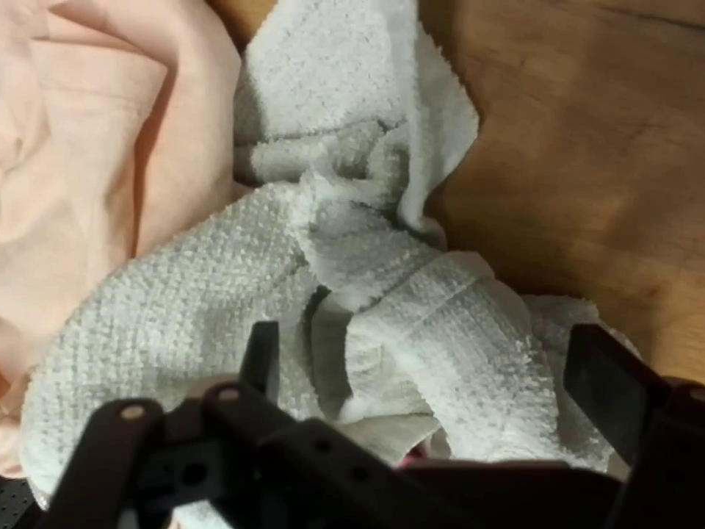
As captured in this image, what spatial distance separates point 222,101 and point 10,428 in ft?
0.494

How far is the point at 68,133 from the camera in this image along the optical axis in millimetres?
183

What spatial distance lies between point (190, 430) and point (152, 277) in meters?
0.070

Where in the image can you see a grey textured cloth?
[181, 317]

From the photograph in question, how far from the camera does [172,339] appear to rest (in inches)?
6.63

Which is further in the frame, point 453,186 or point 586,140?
point 453,186

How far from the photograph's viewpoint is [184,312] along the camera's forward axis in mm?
170

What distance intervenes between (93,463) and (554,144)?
0.163 m

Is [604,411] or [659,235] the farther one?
[659,235]

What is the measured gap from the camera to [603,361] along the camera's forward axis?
0.472ft

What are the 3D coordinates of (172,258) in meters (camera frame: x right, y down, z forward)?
(-0.057, -0.002, 0.167)

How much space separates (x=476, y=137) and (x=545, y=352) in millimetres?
76

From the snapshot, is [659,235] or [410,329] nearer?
[410,329]

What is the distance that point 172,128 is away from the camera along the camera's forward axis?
188mm

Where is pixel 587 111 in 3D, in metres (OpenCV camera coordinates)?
(0.074, -0.048, 0.174)

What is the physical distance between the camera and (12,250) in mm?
217

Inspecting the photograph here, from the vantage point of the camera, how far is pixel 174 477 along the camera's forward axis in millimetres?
109

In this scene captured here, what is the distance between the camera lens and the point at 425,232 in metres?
0.190
